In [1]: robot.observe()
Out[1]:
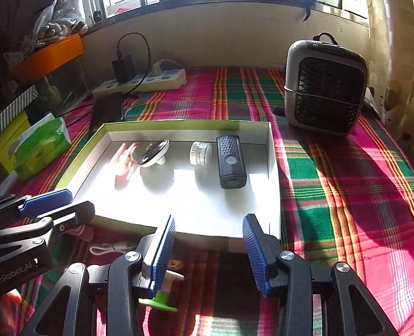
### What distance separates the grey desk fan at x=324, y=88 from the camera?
The camera is separated from the grey desk fan at x=324, y=88 by 20.0 cm.

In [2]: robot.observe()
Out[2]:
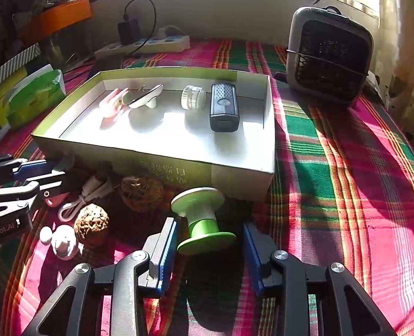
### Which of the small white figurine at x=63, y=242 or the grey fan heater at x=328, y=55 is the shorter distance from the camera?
Comparing how far the small white figurine at x=63, y=242 and the grey fan heater at x=328, y=55 are from the camera, the nearer is the small white figurine.

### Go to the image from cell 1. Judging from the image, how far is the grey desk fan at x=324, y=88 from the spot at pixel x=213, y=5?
The grey desk fan at x=324, y=88 and the spot at pixel x=213, y=5 sit about 38.1 cm from each other.

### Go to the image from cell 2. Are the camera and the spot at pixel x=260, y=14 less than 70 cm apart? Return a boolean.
True

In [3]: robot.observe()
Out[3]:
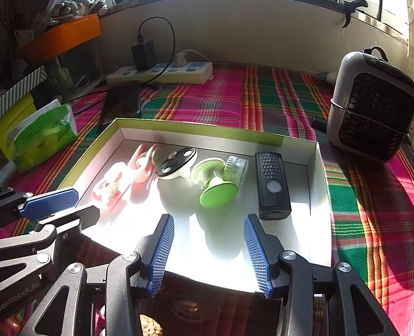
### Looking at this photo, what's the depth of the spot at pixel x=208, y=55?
The camera is separated from the spot at pixel x=208, y=55 by 44.6 cm.

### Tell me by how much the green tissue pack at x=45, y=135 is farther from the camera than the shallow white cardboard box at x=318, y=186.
The extra depth of the green tissue pack at x=45, y=135 over the shallow white cardboard box at x=318, y=186 is 6.9 cm.

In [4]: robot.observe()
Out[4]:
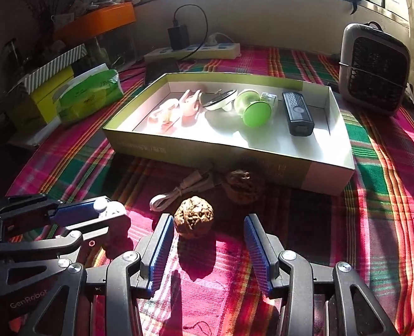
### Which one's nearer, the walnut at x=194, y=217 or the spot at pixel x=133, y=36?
Of the walnut at x=194, y=217 and the spot at pixel x=133, y=36, nearest the camera position is the walnut at x=194, y=217.

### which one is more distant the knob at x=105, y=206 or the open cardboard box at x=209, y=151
Comparing how far the knob at x=105, y=206 and the open cardboard box at x=209, y=151 are from the camera, the farther is the open cardboard box.

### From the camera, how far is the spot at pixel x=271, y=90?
The estimated depth of the spot at pixel x=271, y=90 from the camera is 23.4 cm.

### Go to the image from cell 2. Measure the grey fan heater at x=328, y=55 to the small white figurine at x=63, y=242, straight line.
The 3D distance between the grey fan heater at x=328, y=55 and the small white figurine at x=63, y=242 comes to 32.6 cm.

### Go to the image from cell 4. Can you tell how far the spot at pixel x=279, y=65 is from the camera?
Relative to the camera, the spot at pixel x=279, y=65 sits at a depth of 34.7 cm.

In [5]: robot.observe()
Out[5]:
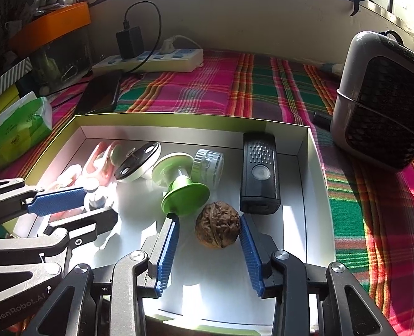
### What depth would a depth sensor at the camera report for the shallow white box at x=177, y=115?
The estimated depth of the shallow white box at x=177, y=115 from the camera is 15.8 cm.

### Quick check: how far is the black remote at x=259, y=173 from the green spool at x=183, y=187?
The distance of the black remote at x=259, y=173 from the green spool at x=183, y=187 is about 5.2 cm.

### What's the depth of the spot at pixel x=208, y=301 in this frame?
In camera coordinates, the spot at pixel x=208, y=301 has a depth of 9.6 cm.

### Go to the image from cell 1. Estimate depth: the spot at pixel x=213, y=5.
The camera depth at the spot at pixel x=213, y=5 is 36.5 cm.

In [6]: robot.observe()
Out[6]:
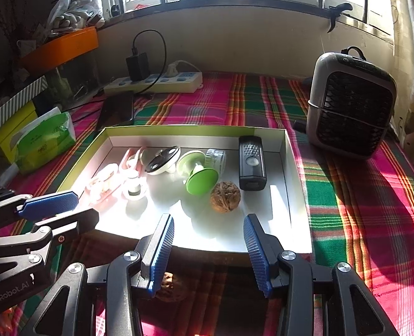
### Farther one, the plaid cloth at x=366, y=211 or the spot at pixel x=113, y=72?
Of the plaid cloth at x=366, y=211 and the spot at pixel x=113, y=72, the one farther from the camera is the spot at pixel x=113, y=72.

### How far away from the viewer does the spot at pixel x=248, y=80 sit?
The depth of the spot at pixel x=248, y=80 is 42.8 cm.

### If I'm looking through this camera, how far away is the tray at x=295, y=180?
The range from the camera to the tray at x=295, y=180 is 16.4 cm.

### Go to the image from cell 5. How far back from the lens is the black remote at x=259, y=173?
The distance from the camera to the black remote at x=259, y=173 is 12.8 cm.

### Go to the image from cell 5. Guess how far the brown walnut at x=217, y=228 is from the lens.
The depth of the brown walnut at x=217, y=228 is 10.6 cm.

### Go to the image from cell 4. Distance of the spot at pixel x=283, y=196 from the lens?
The image puts the spot at pixel x=283, y=196 at a depth of 14.8 cm.

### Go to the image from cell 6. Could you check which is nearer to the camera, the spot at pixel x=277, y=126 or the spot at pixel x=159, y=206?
Looking at the spot at pixel x=277, y=126 and the spot at pixel x=159, y=206, what sits nearer the lens is the spot at pixel x=159, y=206.

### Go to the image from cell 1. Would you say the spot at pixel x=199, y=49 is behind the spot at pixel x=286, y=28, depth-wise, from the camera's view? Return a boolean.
True

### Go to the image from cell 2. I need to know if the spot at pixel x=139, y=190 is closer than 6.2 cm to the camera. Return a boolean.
False

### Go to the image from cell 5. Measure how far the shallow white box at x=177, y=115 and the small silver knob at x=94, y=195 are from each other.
The actual distance between the shallow white box at x=177, y=115 and the small silver knob at x=94, y=195 is close to 9.3 cm.

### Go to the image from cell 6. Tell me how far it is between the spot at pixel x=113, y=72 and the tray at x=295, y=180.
The direct distance between the spot at pixel x=113, y=72 and the tray at x=295, y=180 works out to 61.8 cm.

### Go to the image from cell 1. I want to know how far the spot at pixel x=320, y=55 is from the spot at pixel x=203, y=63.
From the spot at pixel x=320, y=55 to the spot at pixel x=203, y=63 it is 38.3 cm.

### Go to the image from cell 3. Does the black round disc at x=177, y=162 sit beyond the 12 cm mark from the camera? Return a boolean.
True

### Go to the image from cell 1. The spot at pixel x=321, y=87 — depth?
The camera depth at the spot at pixel x=321, y=87 is 20.1 cm.

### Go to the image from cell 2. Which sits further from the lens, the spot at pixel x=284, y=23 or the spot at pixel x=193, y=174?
Ranking the spot at pixel x=193, y=174 and the spot at pixel x=284, y=23 by depth, the farther comes out as the spot at pixel x=284, y=23.

